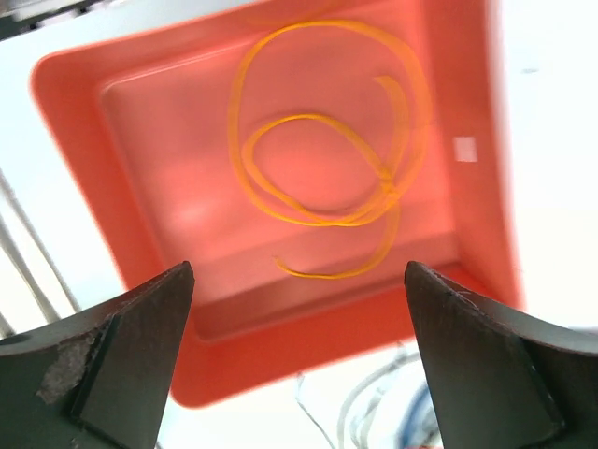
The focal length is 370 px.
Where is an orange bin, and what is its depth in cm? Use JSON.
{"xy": [150, 112], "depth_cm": 20.3}
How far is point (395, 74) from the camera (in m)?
0.216
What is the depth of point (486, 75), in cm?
16.6
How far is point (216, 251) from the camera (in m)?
0.231
